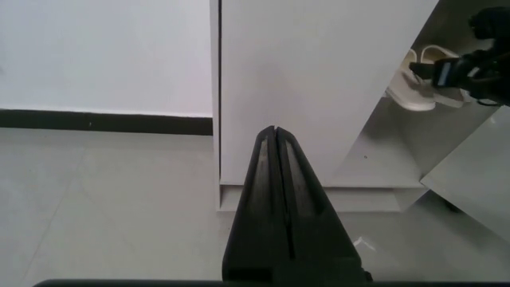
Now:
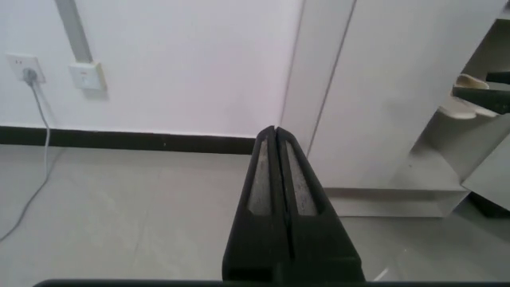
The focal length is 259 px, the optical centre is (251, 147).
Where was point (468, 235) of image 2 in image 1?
[427, 234]
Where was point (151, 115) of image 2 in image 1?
[61, 91]
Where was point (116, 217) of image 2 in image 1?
[16, 210]
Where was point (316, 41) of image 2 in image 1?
out of view
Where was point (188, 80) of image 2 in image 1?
[91, 48]
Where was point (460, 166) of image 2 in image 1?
[422, 159]
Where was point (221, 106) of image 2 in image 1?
[140, 80]
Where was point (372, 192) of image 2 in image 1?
hidden
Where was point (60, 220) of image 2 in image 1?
out of view
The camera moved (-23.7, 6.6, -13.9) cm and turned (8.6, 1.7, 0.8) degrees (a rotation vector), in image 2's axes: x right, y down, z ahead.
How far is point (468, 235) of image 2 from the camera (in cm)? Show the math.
Same point in image 1: (427, 234)
Lens distortion: too large to triangulate
Depth ≈ 88.5 cm
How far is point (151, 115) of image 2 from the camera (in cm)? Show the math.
Same point in image 1: (61, 91)
Lens distortion: small
Without the rotation = (61, 91) rotated by (-8.6, -1.7, -0.8) degrees = (52, 133)
Parallax in x = 52 - 151 = -99 px
Pixels from centre = 52 - 251 = -199 px
Depth = (focal length · move right - pixels from centre · move ahead) / parallax = (259 · (-23.7) - (-199) · (-13.9)) / (-99) = (-6138.3 - 2766.1) / (-99) = -8904.4 / (-99) = 89.9 cm
